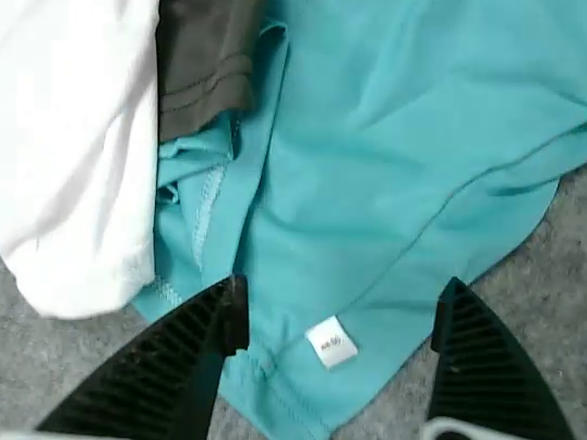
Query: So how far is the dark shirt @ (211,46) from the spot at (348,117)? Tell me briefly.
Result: Roughly 63 millimeters.
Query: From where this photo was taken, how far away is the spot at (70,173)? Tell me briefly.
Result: 199 millimeters or so.
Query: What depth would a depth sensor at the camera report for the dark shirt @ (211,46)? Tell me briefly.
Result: Close to 200 millimeters.
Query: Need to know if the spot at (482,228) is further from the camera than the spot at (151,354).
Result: yes
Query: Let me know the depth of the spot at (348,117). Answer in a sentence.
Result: The camera is 202 millimeters from the spot at (348,117).
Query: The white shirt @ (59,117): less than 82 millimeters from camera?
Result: no
